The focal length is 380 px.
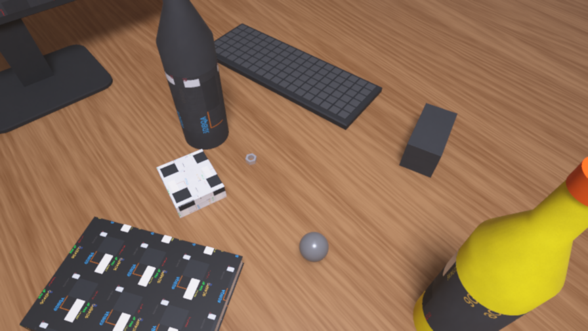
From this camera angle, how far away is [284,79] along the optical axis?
726 mm

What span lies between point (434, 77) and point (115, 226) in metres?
0.639

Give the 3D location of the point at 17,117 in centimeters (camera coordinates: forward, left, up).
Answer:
(65.4, 48.0, 8.4)

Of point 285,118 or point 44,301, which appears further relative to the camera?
point 285,118

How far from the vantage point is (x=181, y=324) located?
0.435 metres

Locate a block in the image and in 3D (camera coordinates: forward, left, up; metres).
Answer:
[428, 140], at (0.580, -0.207, 0.039)

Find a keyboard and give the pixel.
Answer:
(296, 75)

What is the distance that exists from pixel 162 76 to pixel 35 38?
0.323 m

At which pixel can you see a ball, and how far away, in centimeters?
(314, 247), 48.2 centimeters

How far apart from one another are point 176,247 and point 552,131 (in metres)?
0.665

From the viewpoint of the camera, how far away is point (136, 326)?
43.3 centimetres

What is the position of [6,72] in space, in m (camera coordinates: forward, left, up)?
(0.727, 0.556, 0.179)

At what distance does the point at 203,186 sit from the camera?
548 mm

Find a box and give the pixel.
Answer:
[191, 182]

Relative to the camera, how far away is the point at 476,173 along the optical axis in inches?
24.05

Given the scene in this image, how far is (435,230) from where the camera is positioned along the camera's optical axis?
54.4 cm

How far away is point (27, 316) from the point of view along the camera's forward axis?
1.435 ft

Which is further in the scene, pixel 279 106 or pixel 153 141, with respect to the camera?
pixel 279 106

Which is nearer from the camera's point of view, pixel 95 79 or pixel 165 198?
pixel 165 198

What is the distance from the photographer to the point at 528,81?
75.9cm

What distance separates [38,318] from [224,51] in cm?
55.2
